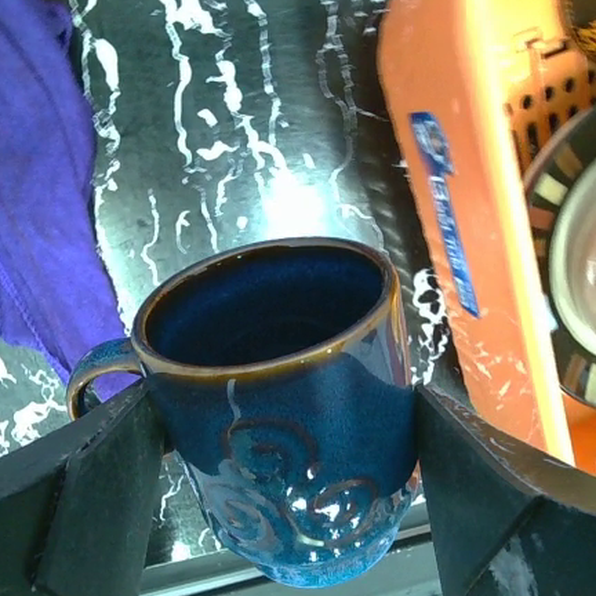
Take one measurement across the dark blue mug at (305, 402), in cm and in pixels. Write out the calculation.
True span ~ 8.7 cm
Edges: (165, 282), (416, 496)
Apparent span = sqrt((416 - 165)**2 + (496 - 282)**2) = 330 px
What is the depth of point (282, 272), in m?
0.156
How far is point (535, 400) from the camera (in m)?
0.251
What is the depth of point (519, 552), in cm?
7.5
